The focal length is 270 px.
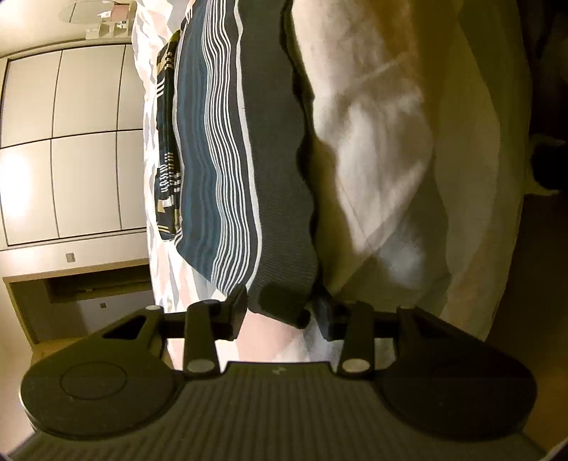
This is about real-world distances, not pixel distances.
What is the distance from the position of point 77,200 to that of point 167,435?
2493 millimetres

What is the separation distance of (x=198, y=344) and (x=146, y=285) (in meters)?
3.627

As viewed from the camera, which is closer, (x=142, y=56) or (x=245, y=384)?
(x=245, y=384)

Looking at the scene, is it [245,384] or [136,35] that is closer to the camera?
[245,384]

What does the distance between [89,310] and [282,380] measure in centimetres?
368.3

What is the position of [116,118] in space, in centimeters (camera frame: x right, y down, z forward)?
(-142.8, -93.5, 183.4)

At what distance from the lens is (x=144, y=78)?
0.981 metres

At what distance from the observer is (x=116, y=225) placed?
6.683ft

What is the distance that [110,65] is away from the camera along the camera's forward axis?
166.1cm

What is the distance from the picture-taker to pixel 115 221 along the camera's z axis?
202.3 cm

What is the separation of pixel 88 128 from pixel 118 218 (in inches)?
34.08

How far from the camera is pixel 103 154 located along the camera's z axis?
1842mm

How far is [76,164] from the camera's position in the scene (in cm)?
172.5

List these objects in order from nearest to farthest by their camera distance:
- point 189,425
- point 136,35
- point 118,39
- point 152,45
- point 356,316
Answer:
point 189,425 < point 356,316 < point 152,45 < point 136,35 < point 118,39

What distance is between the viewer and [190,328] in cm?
7.9

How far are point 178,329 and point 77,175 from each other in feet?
7.985

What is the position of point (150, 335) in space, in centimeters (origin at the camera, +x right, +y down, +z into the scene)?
(-4.1, 3.5, 7.1)

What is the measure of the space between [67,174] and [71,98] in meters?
0.683

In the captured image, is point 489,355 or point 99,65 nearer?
point 489,355

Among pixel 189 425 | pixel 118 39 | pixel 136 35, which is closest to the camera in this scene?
pixel 189 425

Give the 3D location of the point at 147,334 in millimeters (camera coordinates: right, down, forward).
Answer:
(-43, 35, 71)

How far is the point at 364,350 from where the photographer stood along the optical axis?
6.6 centimetres

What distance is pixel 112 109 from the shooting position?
1.793 meters
